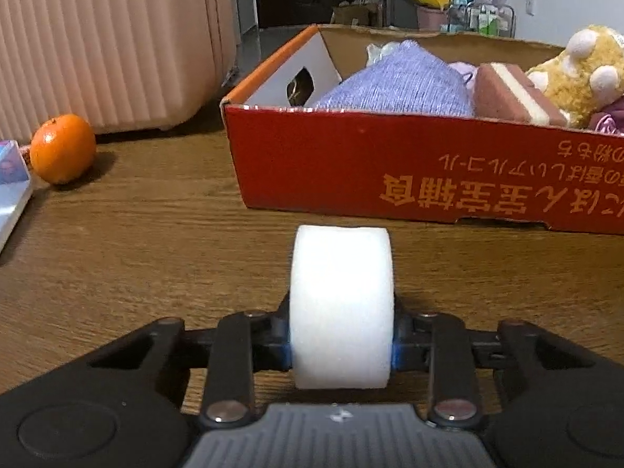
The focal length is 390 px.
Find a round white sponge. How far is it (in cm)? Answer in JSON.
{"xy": [340, 283], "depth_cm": 11.1}
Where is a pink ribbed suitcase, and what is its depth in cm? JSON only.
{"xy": [103, 15], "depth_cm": 25.9}
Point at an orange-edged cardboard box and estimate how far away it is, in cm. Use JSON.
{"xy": [410, 167], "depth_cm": 20.4}
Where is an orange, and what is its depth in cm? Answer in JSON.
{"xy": [62, 148], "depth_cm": 25.7}
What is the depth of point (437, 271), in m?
0.196
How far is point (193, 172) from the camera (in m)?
0.284
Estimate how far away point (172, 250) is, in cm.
21.5
